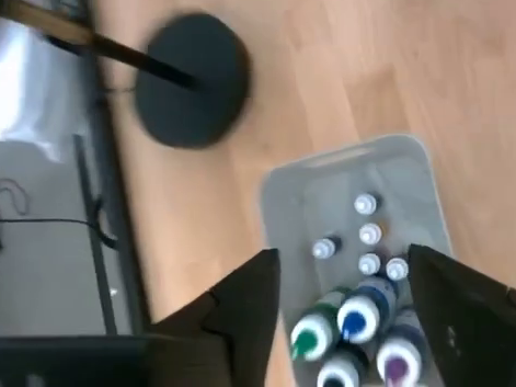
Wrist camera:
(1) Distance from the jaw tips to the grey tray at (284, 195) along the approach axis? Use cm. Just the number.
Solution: 19.4
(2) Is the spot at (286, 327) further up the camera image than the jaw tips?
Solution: no
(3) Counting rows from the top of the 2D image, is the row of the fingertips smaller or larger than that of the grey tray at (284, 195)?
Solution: larger
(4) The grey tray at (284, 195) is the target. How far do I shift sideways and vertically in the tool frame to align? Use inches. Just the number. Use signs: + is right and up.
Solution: -1.3, -2.0
